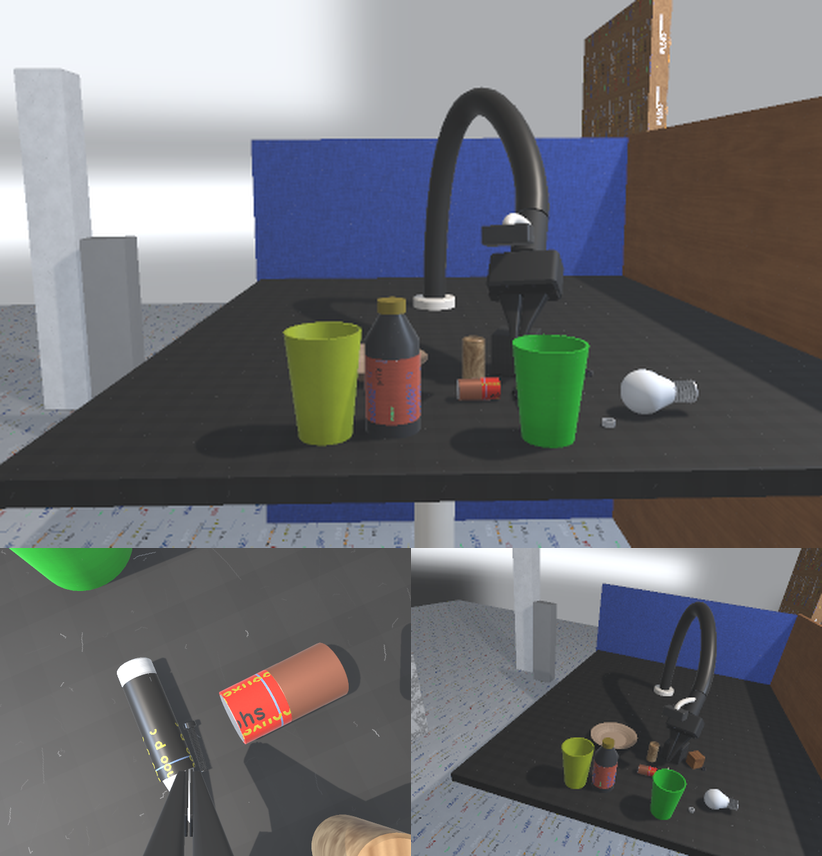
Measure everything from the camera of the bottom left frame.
the battery seen at (284, 691) vs pixel (243, 612), which is further away
Answer: Pixel (243, 612)
need distance the battery seen at (284, 691) to the marker seen at (155, 721)
No need to be exact.
Answer: About 6 cm
Distance of pixel (139, 683) from the lens? No need to be exact.
Answer: About 17 cm
How far from the camera would you say the marker seen at (155, 721) is? No need to be exact.
Answer: About 17 cm
How far is pixel (342, 636) from where the picture was taken? No need to be exact.
Answer: About 19 cm
How far do you reckon pixel (139, 683) is from pixel (11, 645)? No need to be exact.
Answer: About 8 cm
Compute the depth of pixel (327, 725) in camera coordinates. No need to be exact.
Answer: About 18 cm
What is the distance between the camera and pixel (404, 691)? No need to be exact.
Answer: About 18 cm
